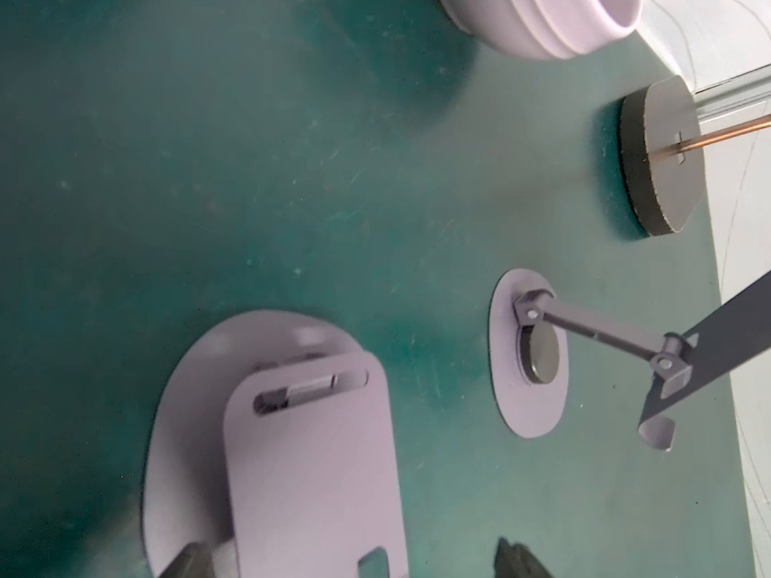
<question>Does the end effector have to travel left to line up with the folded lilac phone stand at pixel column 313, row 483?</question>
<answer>yes</answer>
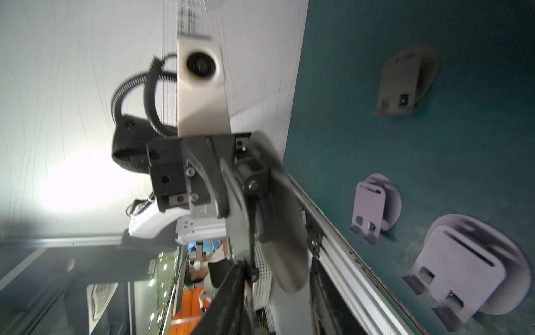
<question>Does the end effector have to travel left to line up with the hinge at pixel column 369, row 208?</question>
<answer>no</answer>
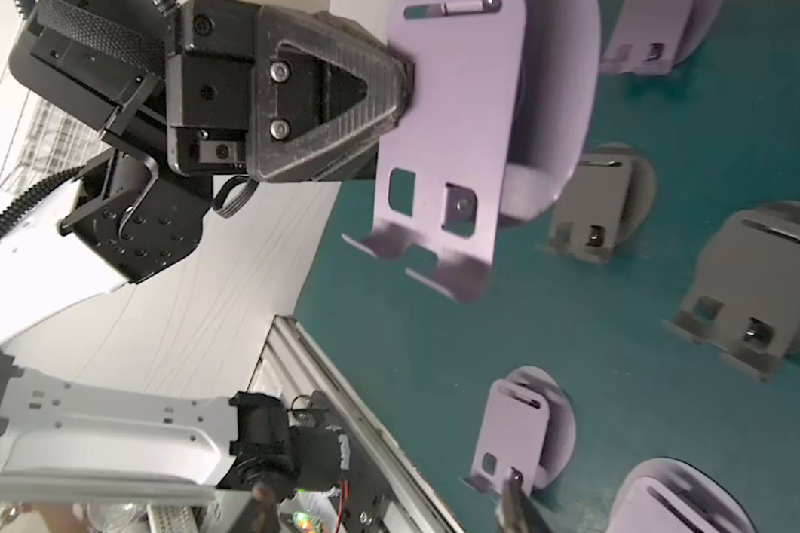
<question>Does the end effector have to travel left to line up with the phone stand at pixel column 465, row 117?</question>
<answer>no</answer>
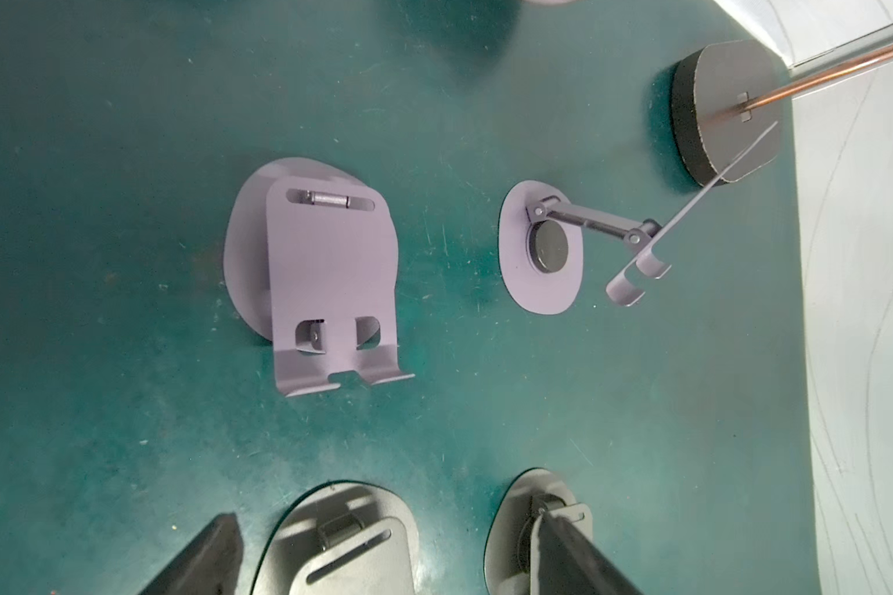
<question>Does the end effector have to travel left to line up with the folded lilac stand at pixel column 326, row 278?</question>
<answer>yes</answer>
